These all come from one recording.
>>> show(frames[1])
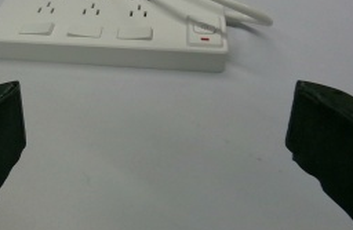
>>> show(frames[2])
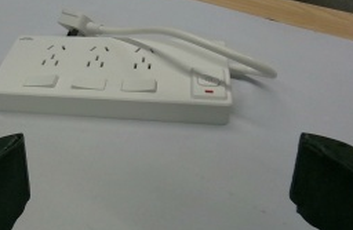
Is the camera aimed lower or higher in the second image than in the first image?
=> higher
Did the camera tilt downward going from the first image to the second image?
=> no
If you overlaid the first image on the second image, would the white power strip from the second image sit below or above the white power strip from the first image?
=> below
